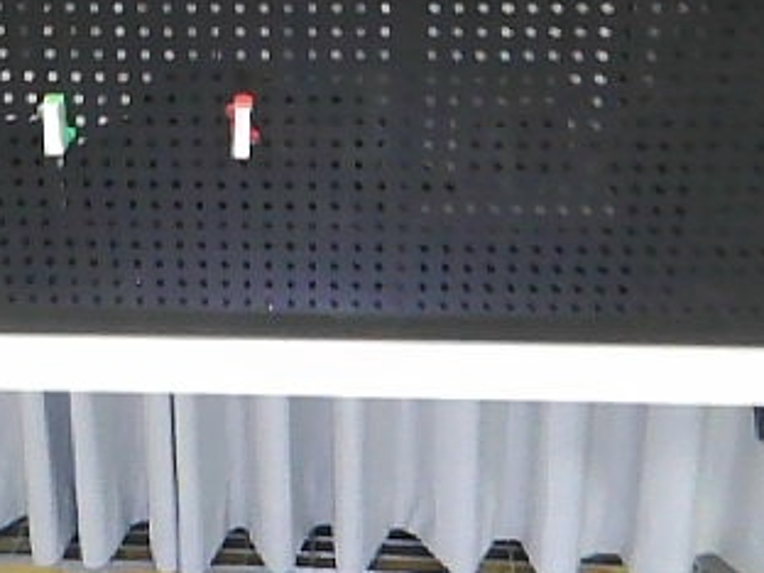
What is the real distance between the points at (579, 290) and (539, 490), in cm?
101.1
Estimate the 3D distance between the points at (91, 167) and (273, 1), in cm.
17.7
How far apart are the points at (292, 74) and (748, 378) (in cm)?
40.1
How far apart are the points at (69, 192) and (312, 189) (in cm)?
17.2
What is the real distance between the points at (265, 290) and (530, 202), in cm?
20.3
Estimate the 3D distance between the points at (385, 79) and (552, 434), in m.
1.048
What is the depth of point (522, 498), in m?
1.881
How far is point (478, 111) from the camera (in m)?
0.832
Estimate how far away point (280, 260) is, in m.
0.888
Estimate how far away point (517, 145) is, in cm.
83.9
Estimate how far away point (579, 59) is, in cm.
81.3
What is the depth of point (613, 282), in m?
0.892
